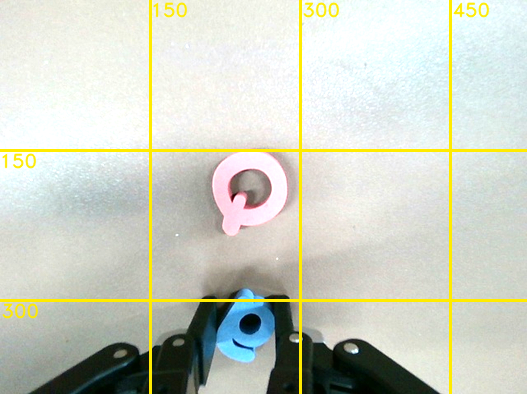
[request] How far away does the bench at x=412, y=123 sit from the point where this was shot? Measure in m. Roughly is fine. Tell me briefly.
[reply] 0.14 metres, roughly.
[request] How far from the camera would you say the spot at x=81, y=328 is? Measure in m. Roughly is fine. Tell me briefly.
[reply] Estimated at 0.16 metres.
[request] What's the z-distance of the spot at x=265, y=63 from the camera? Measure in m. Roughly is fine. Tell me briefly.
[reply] Looks like 0.13 metres.
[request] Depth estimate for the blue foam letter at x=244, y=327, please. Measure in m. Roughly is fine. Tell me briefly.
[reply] Close to 0.15 metres.
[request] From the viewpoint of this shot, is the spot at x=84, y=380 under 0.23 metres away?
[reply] Yes.
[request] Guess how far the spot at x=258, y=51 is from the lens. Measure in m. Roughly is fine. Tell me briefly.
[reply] Approximately 0.13 metres.
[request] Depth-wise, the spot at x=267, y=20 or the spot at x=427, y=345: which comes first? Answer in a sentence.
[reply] The spot at x=267, y=20 is in front.
